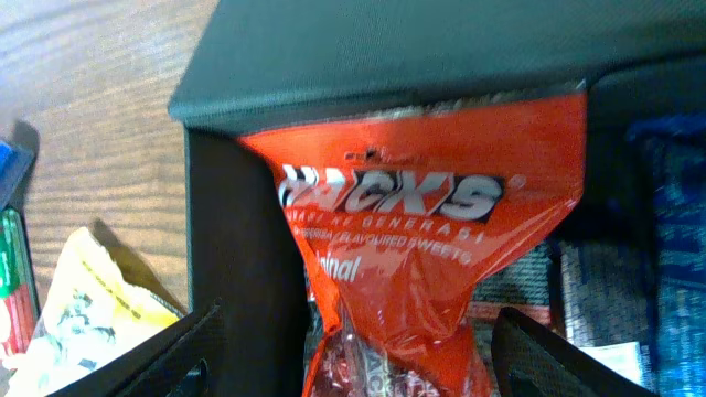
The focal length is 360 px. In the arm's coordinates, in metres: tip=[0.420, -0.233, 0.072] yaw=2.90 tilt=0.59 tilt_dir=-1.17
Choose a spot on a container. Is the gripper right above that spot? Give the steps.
Container: pixel (232, 210)
Going straight down, the gripper lands at: (378, 303)
Error right in the image: about -0.060 m
Error up in the image: about 0.030 m
Image right, in the arm's axes = (cos(yaw), sin(yaw)) = (cos(2.90), sin(2.90)) = (-0.971, 0.239)
Image up, in the arm's axes = (-sin(yaw), cos(yaw)) = (-0.239, -0.971)
Move = error right * image right + error up * image up = -0.060 * (-0.971, 0.239) + 0.030 * (-0.239, -0.971) = (0.051, -0.043) m
New position = tip + move = (0.420, -0.233) + (0.051, -0.043) = (0.471, -0.276) m
Distance to move = sqrt(0.051^2 + (-0.043)^2) = 0.067 m
Lined up (within 0.02 m)? 0.067 >= 0.02, so no
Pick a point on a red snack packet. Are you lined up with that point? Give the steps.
Red snack packet: pixel (430, 221)
Going straight down, the gripper lands at: (378, 303)
Error right in the image: about 0.016 m
Error up in the image: about 0.028 m
Image right, in the arm's axes = (cos(yaw), sin(yaw)) = (cos(2.90), sin(2.90)) = (-0.971, 0.239)
Image up, in the arm's axes = (-sin(yaw), cos(yaw)) = (-0.239, -0.971)
Move = error right * image right + error up * image up = 0.016 * (-0.971, 0.239) + 0.028 * (-0.239, -0.971) = (-0.022, -0.023) m
New position = tip + move = (0.420, -0.233) + (-0.022, -0.023) = (0.398, -0.256) m
Distance to move = sqrt((-0.022)^2 + (-0.023)^2) = 0.032 m
Lined up (within 0.02 m)? 0.032 >= 0.02, so no
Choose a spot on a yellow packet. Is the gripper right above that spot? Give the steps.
Yellow packet: pixel (77, 298)
Going straight down, the gripper lands at: (378, 303)
Error right in the image: about -0.220 m
Error up in the image: about -0.032 m
Image right, in the arm's axes = (cos(yaw), sin(yaw)) = (cos(2.90), sin(2.90)) = (-0.971, 0.239)
Image up, in the arm's axes = (-sin(yaw), cos(yaw)) = (-0.239, -0.971)
Move = error right * image right + error up * image up = -0.220 * (-0.971, 0.239) + (-0.032) * (-0.239, -0.971) = (0.221, -0.022) m
New position = tip + move = (0.420, -0.233) + (0.221, -0.022) = (0.641, -0.255) m
Distance to move = sqrt(0.221^2 + (-0.022)^2) = 0.222 m
Lined up (within 0.02 m)? 0.222 >= 0.02, so no
